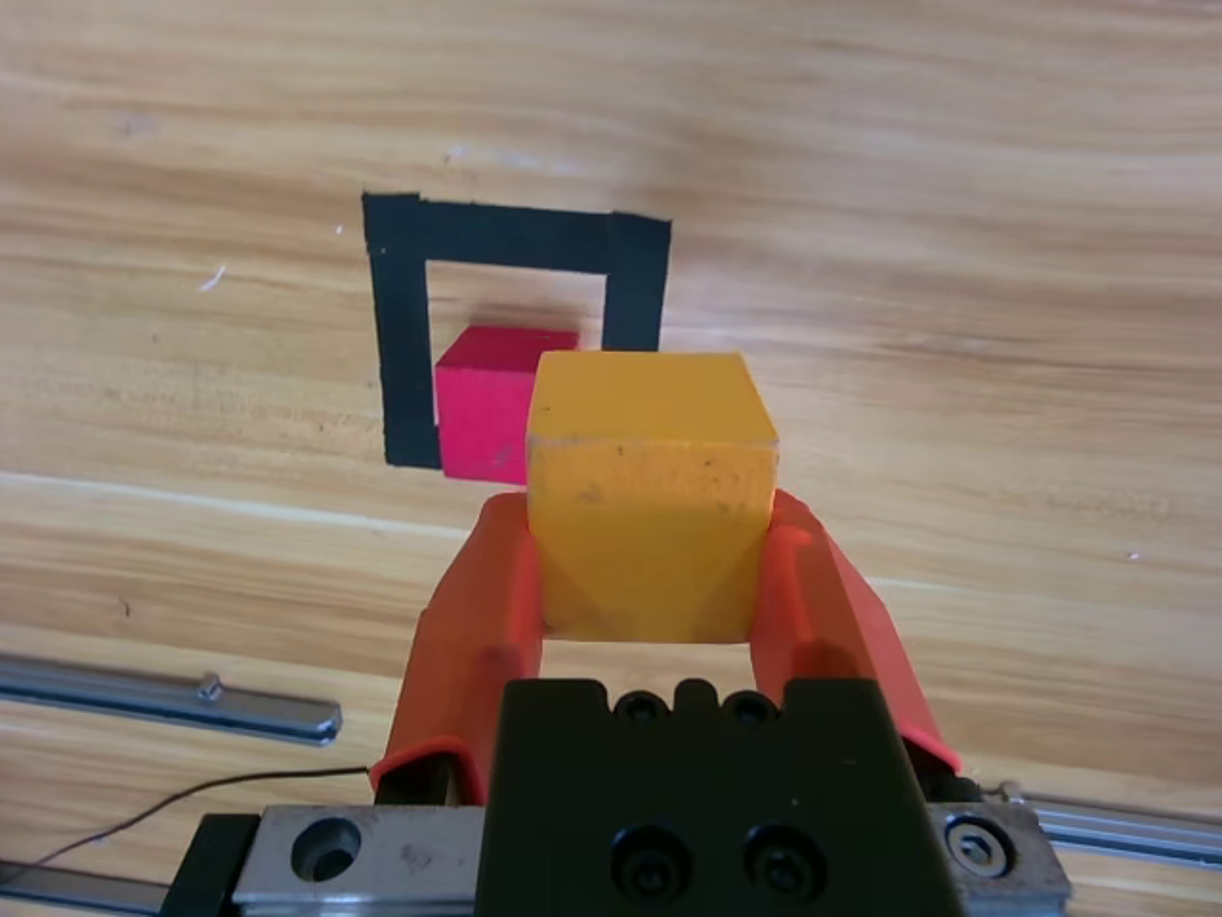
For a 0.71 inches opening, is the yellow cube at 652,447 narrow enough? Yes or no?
No
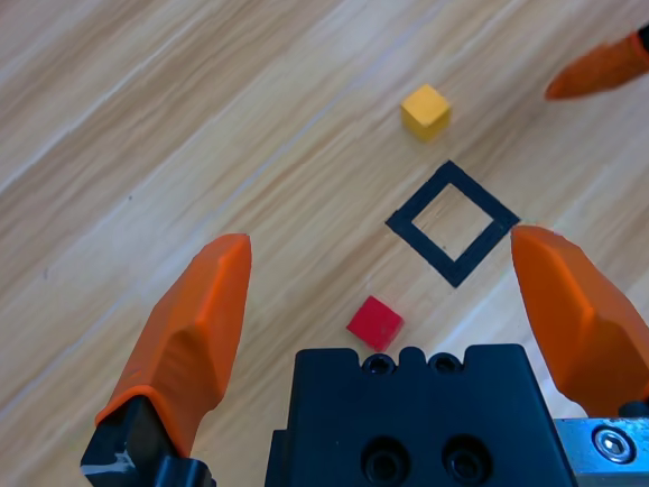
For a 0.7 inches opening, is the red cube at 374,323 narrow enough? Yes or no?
No
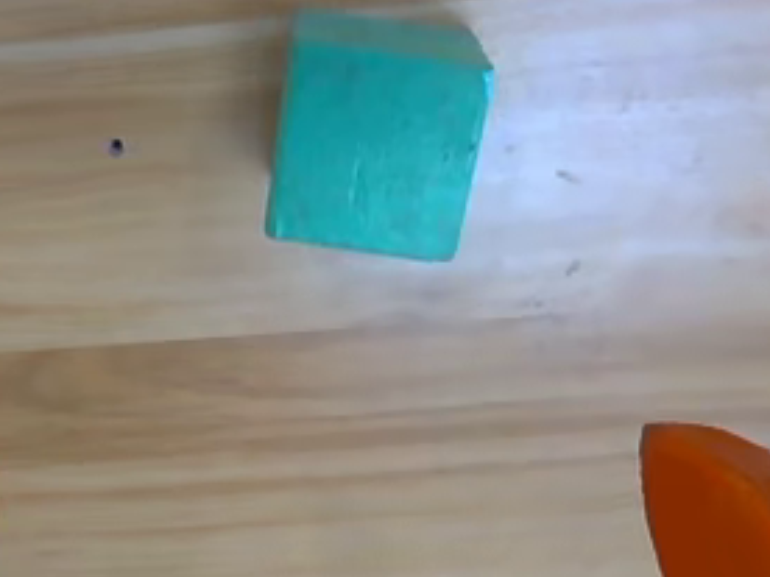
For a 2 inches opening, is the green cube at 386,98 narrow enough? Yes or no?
Yes
